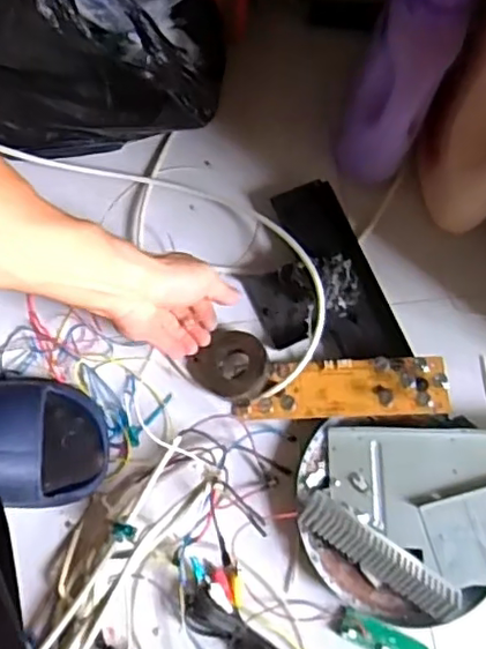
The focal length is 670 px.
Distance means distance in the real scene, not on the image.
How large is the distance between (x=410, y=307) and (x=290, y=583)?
295 millimetres

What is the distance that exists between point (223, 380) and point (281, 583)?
0.190 meters

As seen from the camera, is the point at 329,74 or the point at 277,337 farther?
the point at 329,74

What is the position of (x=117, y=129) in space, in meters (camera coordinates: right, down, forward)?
(-0.134, -0.206, 0.682)

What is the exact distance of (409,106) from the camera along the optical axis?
60.7 cm

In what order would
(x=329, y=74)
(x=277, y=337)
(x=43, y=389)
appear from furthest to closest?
(x=329, y=74)
(x=277, y=337)
(x=43, y=389)

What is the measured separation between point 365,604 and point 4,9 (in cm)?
61.5

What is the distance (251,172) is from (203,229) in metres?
0.085

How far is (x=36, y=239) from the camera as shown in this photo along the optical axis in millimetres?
426

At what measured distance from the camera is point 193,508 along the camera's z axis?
62.7 cm

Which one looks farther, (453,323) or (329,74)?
(329,74)

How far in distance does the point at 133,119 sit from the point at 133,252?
0.698ft

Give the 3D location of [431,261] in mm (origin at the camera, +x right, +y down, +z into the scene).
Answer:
(212, -73, 760)

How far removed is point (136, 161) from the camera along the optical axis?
72.2cm

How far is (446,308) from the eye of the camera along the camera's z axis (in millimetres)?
734

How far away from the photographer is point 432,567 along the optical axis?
64.4 centimetres

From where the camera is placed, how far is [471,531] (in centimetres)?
65.7

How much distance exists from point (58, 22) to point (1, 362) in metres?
0.339

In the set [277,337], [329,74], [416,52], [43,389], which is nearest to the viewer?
[416,52]

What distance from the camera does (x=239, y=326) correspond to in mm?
704

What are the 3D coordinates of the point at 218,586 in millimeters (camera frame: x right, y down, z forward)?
(-23, 231, 646)

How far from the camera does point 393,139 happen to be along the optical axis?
0.641m
